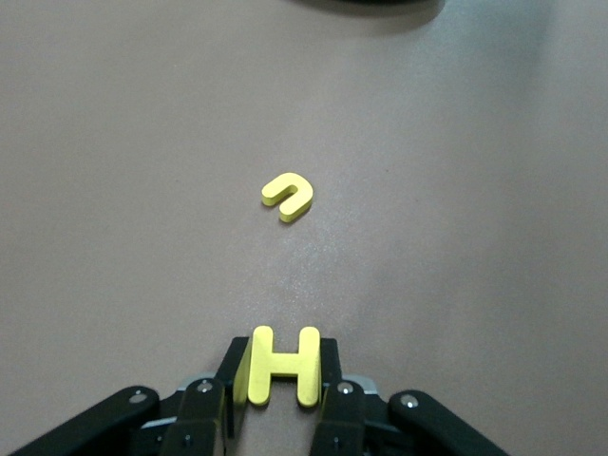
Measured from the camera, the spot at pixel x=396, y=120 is 0.246 m away.
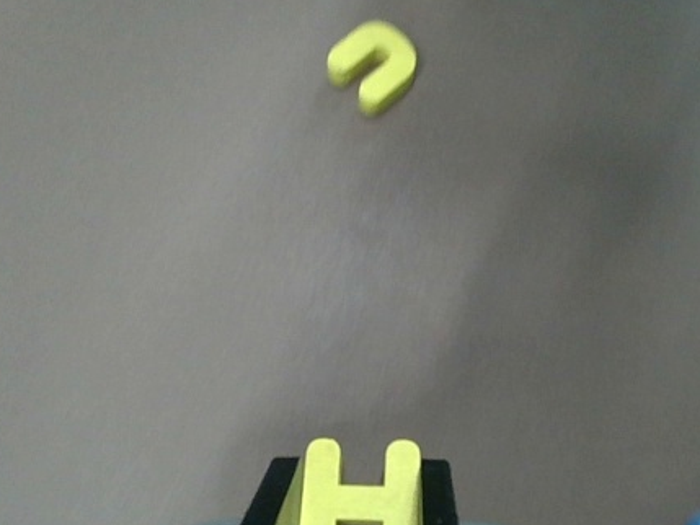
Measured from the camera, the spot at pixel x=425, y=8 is 0.214 m away.
